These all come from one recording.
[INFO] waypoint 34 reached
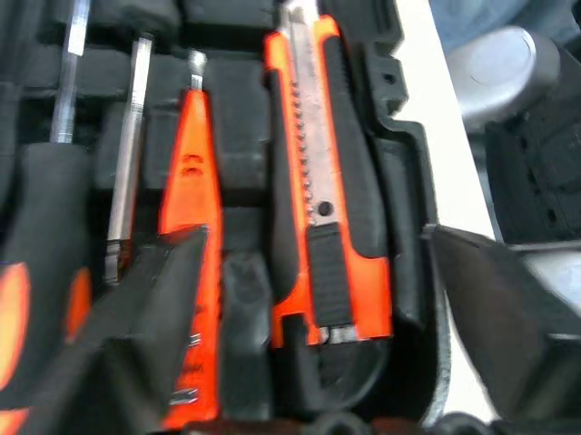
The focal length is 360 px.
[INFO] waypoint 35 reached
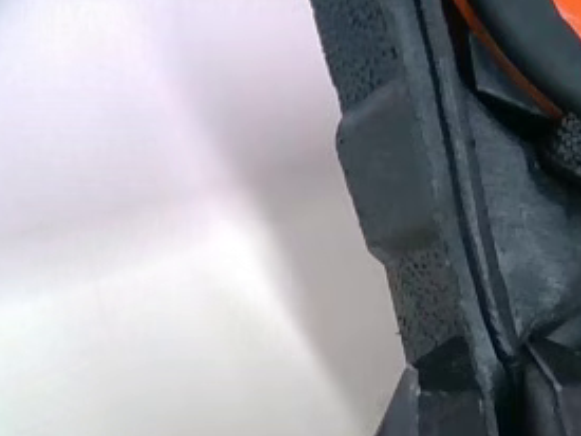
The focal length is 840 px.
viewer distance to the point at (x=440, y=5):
10 centimeters
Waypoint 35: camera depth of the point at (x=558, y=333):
10 centimeters
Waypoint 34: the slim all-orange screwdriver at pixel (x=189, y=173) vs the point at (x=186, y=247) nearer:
the point at (x=186, y=247)
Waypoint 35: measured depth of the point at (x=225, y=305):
19 centimeters
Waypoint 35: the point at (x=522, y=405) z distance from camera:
8 centimeters
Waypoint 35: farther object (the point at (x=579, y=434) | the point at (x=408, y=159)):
the point at (x=408, y=159)
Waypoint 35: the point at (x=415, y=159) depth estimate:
9 centimeters
